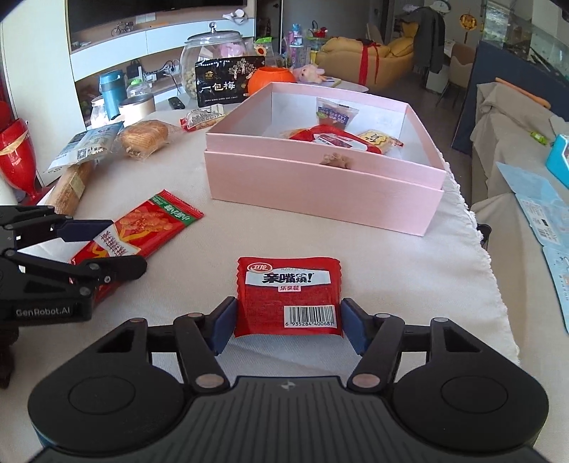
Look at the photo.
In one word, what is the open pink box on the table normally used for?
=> Storage
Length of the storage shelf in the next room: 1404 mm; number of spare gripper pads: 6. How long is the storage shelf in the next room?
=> The storage shelf in the next room is 1404 mm long.
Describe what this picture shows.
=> A black gripper is positioned over a red packet on a white table, with a pink box, a jar and other packets further back and another black gripper at the left.
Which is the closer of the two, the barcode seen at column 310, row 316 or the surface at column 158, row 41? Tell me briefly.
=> The barcode seen at column 310, row 316 is closer.
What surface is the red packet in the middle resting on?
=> It is resting on a white tabletop.
